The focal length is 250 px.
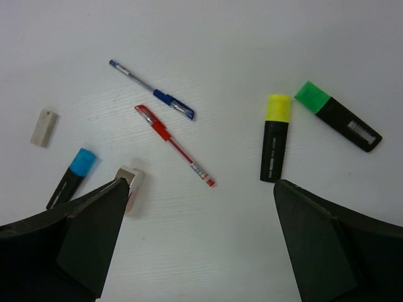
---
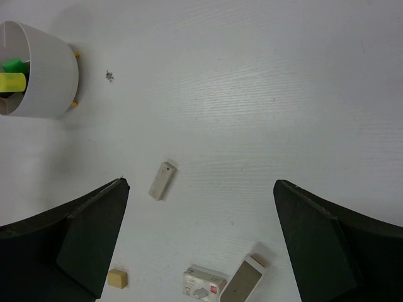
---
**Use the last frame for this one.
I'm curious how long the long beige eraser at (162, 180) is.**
Approximately 2.3 inches

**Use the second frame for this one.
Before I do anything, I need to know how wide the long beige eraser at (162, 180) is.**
Approximately 0.9 inches

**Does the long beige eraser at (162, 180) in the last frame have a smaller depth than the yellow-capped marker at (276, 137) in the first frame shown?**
No

